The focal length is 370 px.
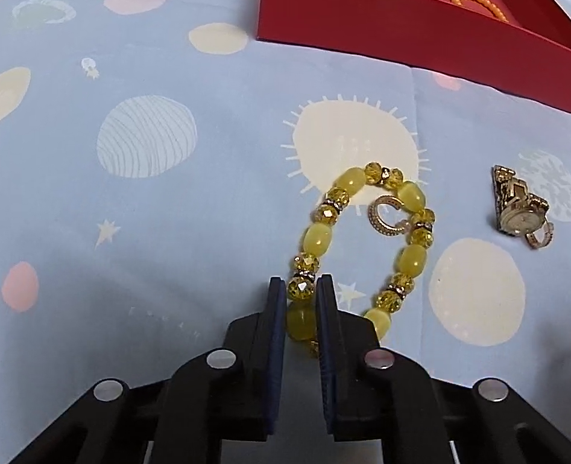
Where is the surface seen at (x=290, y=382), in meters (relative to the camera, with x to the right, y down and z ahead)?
(0.001, 0.050, 0.116)

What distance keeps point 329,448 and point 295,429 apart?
13 mm

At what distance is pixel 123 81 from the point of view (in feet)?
0.539

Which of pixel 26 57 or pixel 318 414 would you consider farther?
pixel 26 57

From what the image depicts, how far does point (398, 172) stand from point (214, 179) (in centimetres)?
7.9

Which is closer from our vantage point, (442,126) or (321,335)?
(321,335)

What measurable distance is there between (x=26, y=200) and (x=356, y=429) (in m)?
0.147

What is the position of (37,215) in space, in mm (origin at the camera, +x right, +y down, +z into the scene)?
(-102, -4, 128)

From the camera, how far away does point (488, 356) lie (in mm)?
126

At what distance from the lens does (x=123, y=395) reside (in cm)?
7.0

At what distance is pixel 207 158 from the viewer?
0.150 meters

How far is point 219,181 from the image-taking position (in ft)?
0.480

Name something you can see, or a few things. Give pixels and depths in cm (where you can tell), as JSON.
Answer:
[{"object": "gold watch", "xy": [519, 209], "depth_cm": 14.0}, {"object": "orange beaded bracelet", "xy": [480, 5]}, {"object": "small gold ring", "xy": [386, 216]}, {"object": "pale blue planet-print cloth", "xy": [69, 137], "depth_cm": 14.6}, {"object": "yellow beaded bracelet", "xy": [362, 247]}, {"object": "red tray", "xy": [420, 40], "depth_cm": 17.9}]

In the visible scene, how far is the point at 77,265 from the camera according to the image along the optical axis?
122 mm

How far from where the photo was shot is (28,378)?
0.332 ft

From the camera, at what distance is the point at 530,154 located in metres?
0.179

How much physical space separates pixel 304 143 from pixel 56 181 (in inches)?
4.35

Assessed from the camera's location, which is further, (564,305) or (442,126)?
(442,126)
